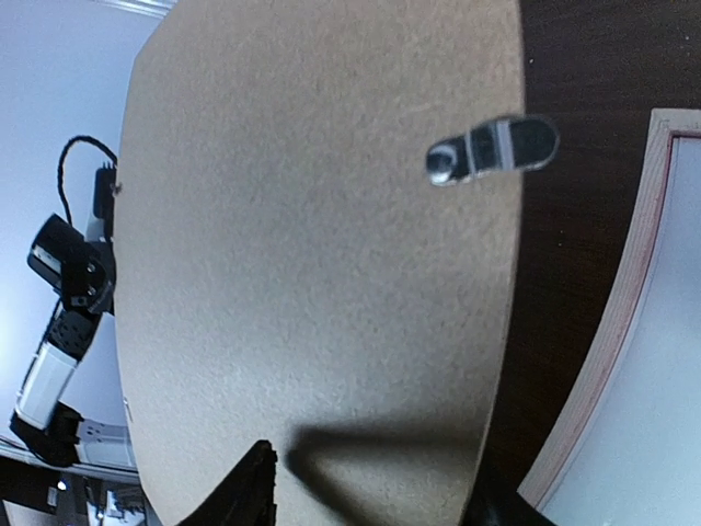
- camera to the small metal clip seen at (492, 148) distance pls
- Around 5.6 cm
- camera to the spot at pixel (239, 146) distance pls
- Around 11.6 cm
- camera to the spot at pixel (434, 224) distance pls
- Around 6.6 cm
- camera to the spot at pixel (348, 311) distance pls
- Around 8.2 cm
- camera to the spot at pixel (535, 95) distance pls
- Around 26.3 cm
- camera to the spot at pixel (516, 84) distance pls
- Around 5.3 cm
